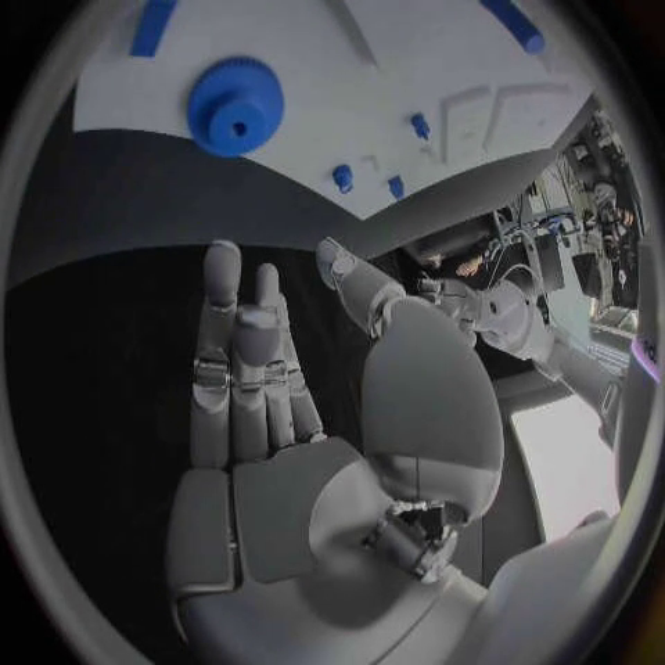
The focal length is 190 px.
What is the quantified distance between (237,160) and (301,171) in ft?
0.218

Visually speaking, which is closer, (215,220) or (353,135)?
(353,135)

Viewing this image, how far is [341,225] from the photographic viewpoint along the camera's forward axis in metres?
0.344

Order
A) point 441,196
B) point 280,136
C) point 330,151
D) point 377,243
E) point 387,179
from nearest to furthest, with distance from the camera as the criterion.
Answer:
point 280,136 → point 330,151 → point 387,179 → point 441,196 → point 377,243

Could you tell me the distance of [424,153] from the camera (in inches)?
6.66

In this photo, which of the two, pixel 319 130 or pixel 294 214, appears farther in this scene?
pixel 294 214

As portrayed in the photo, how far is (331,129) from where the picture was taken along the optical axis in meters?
0.123

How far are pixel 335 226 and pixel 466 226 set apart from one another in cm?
123.4

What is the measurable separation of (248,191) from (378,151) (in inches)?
5.73

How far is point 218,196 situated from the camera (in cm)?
15.4

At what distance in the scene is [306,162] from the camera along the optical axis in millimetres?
156

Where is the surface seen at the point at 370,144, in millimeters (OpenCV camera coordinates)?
(44, -151, 149)

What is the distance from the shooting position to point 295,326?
734 millimetres

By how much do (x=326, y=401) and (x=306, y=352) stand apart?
20.4 cm

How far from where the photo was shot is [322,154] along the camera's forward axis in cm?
15.0

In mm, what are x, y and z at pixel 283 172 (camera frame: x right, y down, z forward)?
(-44, -127, 157)

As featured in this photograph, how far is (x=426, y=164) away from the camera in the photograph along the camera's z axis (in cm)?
19.2

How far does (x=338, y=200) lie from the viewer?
24.2cm

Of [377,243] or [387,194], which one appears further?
[377,243]

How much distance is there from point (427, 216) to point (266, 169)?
1.422ft

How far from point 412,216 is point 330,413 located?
70.7cm

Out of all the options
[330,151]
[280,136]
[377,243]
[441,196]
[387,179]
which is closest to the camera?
[280,136]

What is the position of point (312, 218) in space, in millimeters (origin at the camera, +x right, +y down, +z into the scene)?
(-24, -148, 281)
